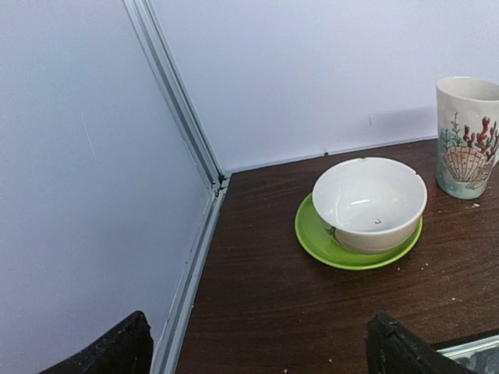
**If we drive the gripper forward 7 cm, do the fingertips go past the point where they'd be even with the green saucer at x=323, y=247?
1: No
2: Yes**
1

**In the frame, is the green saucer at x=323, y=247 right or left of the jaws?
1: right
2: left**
1

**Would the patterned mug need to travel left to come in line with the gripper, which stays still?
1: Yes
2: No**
1

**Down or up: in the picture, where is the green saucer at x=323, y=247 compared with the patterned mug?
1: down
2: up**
1

